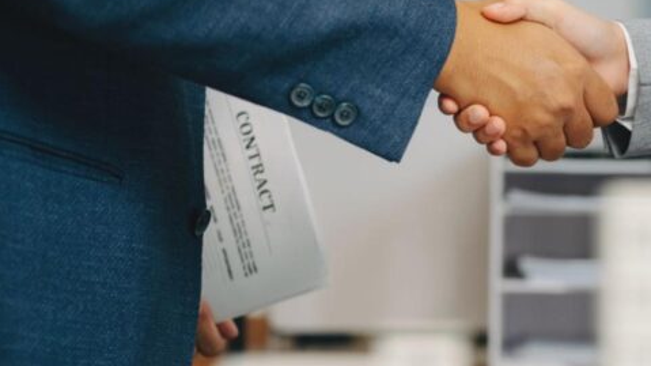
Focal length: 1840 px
**Question:** Pick the farther one: the contract document or point 343,113.
**Answer:** contract document

**Question:** What depth would a depth sensor at the camera report for point 142,3 (m)? Digits only.
**Answer:** 1.48

**Question:** What is the distance between the camera and point 595,70 (m)? Digits only.
**Answer:** 1.83

**Question:** How far is point 229,197 from me, looking through this camera (m)? Digits only.
**Answer:** 1.81

**Question:** Could you tell me how far apart the contract document @ 256,212 and point 595,70 really are (m)? Digits only.
**Answer:** 0.36

